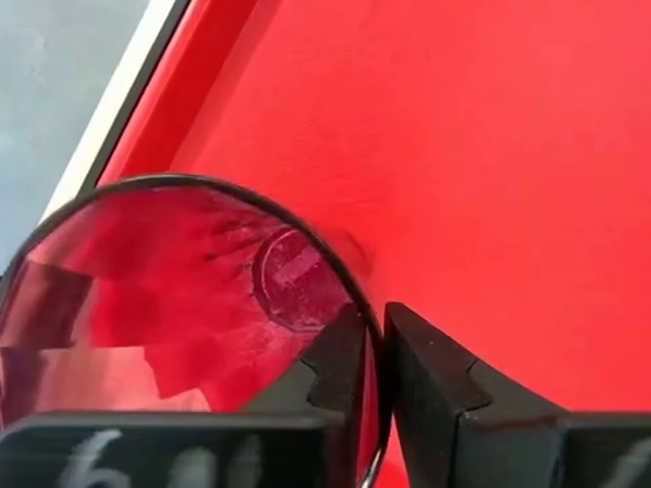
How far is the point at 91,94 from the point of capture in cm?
26.6

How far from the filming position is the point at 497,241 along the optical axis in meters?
0.233

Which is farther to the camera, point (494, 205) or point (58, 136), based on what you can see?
point (58, 136)

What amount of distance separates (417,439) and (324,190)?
179 millimetres

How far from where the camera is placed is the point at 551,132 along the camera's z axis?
0.738ft

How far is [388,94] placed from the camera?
0.236 metres

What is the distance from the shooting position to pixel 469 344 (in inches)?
9.39

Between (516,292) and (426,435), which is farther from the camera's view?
(516,292)

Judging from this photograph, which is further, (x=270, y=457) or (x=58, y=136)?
(x=58, y=136)

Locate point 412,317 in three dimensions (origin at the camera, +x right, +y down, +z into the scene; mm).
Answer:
(19, 16, 95)

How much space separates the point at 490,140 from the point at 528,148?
0.066 ft

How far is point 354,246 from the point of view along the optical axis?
243 mm

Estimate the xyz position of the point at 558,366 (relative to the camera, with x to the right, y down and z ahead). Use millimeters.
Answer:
(126, 67, 233)

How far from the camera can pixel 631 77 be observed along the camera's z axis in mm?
217

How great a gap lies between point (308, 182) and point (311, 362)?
180mm

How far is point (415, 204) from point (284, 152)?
0.255ft

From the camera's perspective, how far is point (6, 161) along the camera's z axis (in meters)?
0.279

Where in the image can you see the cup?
(179, 326)
